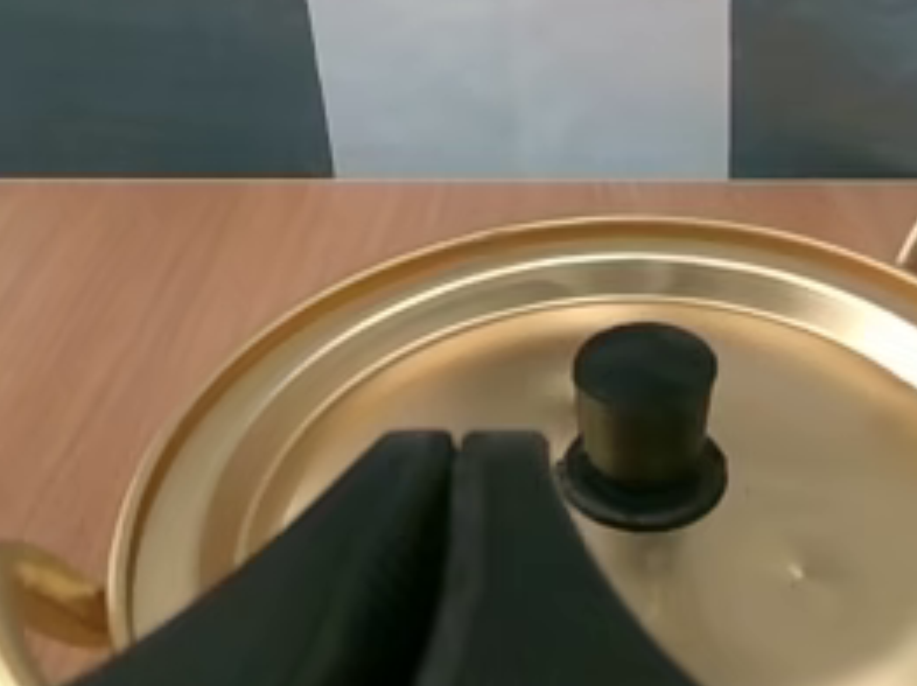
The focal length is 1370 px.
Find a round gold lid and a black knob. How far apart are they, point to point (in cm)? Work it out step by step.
Round gold lid: at (915, 589), depth ≈ 21.7 cm
Black knob: at (642, 467), depth ≈ 22.5 cm
Difference in the image plane ≈ 4.7 cm
Depth difference = 22.5 − 21.7 = 0.8 cm
Distance = √(difference in the image plane² + depth difference²) = √(4.7² + 0.8²) = 4.8 cm
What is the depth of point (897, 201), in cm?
44.9
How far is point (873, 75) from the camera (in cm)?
45.6
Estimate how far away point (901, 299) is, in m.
0.27
